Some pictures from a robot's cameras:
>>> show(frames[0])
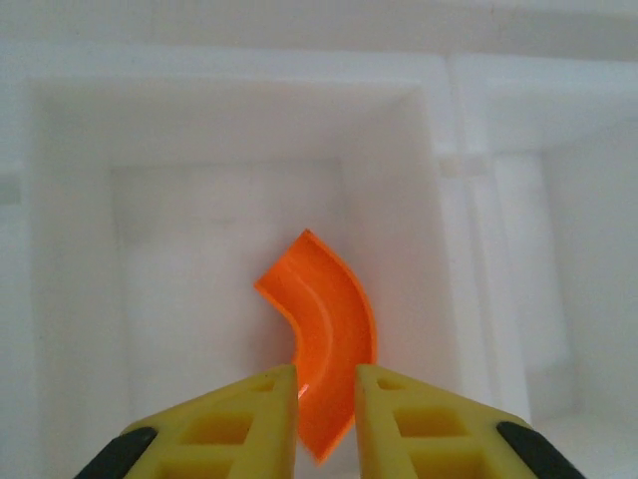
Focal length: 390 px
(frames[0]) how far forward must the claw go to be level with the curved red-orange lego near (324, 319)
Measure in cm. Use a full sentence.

For the fingertips to be even with the curved red-orange lego near (324, 319), the arm must advance 5.0 cm.

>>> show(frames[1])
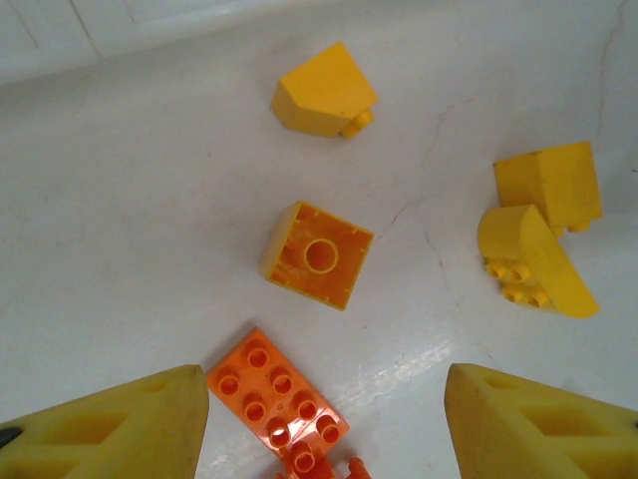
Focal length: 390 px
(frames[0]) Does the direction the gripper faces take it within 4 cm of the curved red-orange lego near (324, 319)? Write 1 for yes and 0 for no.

1

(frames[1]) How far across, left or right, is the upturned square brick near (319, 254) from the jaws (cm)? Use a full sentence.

For the fingers to line up with the upturned square brick near (319, 254), the hand should shift 0.2 cm left.

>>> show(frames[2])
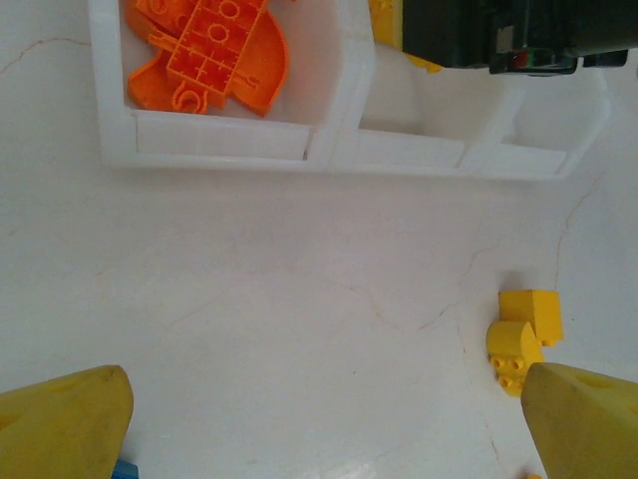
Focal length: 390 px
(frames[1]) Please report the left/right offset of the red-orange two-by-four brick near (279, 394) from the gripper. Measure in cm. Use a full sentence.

To line the gripper up with the red-orange two-by-four brick near (279, 394), it needs to move 1.9 cm left.

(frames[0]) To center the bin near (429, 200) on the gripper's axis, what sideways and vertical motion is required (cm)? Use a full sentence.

Pointing the fingers straight at the bin near (429, 200) calls for a shift of 3.1 cm right and 3.1 cm up.

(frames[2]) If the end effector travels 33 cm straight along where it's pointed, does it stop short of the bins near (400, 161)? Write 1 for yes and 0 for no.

0

